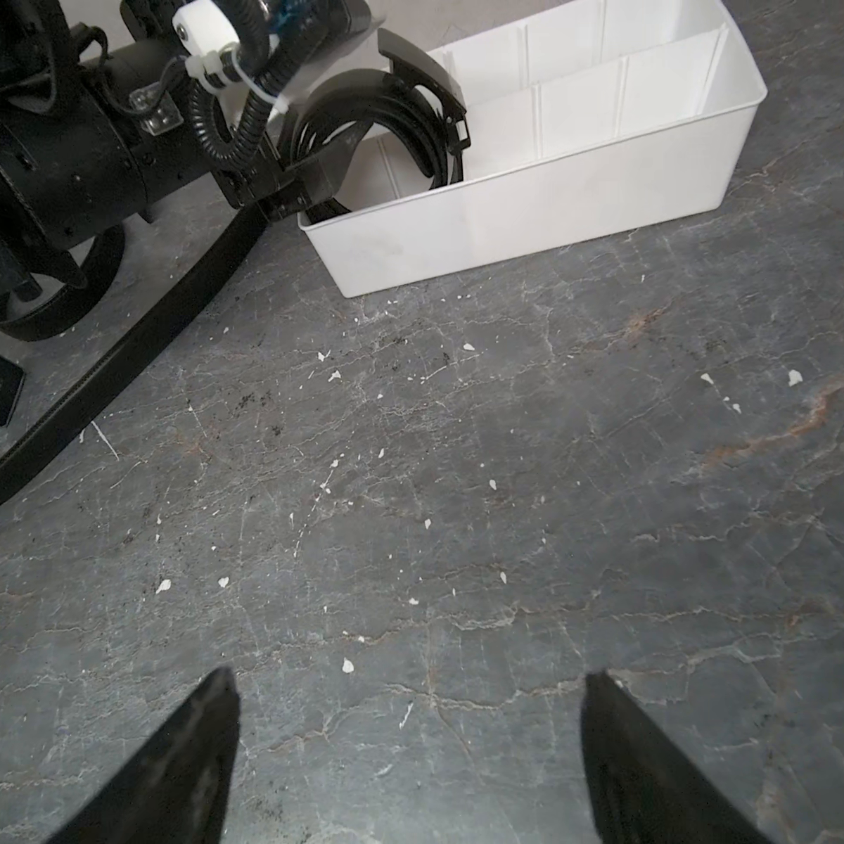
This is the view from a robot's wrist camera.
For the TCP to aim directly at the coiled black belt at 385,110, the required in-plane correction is 23 millimeters left and 119 millimeters up.
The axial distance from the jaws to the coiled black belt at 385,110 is 287 millimeters.
